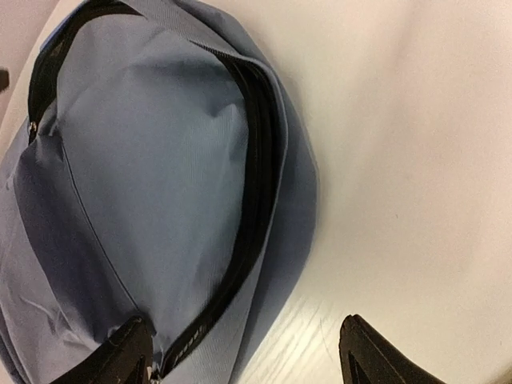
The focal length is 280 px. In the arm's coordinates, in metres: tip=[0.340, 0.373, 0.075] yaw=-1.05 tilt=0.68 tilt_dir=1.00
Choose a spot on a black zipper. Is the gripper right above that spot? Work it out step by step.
Black zipper: at (258, 160)
Where the gripper would land: (295, 289)
Error right in the image: about -0.018 m
Error up in the image: about 0.079 m
Image right, in the arm's axes = (cos(yaw), sin(yaw)) = (cos(-1.05), sin(-1.05)) = (0.498, -0.867)
Image up, in the arm's axes = (-sin(yaw), cos(yaw)) = (0.867, 0.498)
Move = error right * image right + error up * image up = -0.018 * (0.498, -0.867) + 0.079 * (0.867, 0.498) = (0.060, 0.055) m
Goal = tip + move = (0.340, 0.373) + (0.060, 0.055) = (0.400, 0.428) m
Length of the move = sqrt(0.060^2 + 0.055^2) = 0.081 m
Lined up (within 0.02 m)? 0.081 >= 0.02, so no
